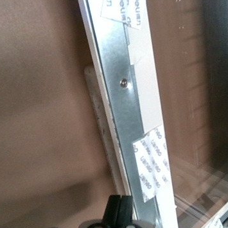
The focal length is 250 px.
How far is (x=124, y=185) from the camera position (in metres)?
0.170

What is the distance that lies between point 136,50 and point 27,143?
0.284ft

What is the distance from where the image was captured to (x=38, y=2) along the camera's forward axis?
0.477ft

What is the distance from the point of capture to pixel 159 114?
0.168 metres

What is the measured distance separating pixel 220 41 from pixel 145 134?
0.122m

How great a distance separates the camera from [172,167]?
245mm

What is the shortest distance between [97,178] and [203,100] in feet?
0.462

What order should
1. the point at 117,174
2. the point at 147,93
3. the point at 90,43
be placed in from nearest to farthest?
the point at 90,43 → the point at 147,93 → the point at 117,174

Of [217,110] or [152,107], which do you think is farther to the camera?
[217,110]

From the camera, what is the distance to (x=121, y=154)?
0.157 meters

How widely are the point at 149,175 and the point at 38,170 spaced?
7.4 centimetres

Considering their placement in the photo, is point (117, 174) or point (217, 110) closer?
point (117, 174)

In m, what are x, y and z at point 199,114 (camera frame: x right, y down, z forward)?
(0.091, 0.000, 0.256)

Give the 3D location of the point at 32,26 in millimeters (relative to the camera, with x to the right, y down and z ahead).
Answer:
(-46, -50, 146)

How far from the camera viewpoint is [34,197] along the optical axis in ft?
0.543

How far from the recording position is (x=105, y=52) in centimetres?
13.6

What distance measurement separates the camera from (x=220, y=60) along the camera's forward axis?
0.739ft
